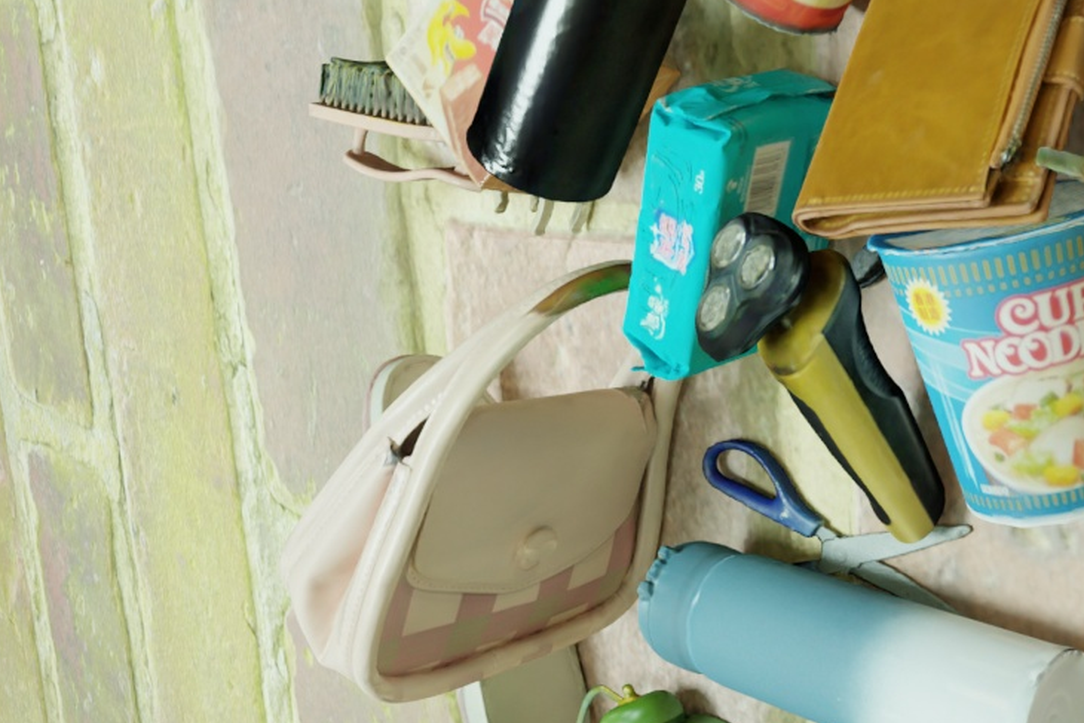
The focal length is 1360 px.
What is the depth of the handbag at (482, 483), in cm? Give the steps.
Edge pixels: (287, 589), (683, 388)
Real size parallel to the image plane ~ 22.1 cm
Size in the image = sqrt((683 - 287)**2 + (589 - 388)**2) = 444 px
Distance = focal length * real size / size in the image = 1360 * 22.1 / 444 = 67.7 cm
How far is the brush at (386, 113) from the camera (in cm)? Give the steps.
Edge pixels: (322, 65), (481, 188)
Real size parallel to the image plane ~ 12.0 cm
Size in the image = sqrt((481 - 322)**2 + (188 - 65)**2) = 201 px
Distance = focal length * real size / size in the image = 1360 * 12.0 / 201 = 81.2 cm
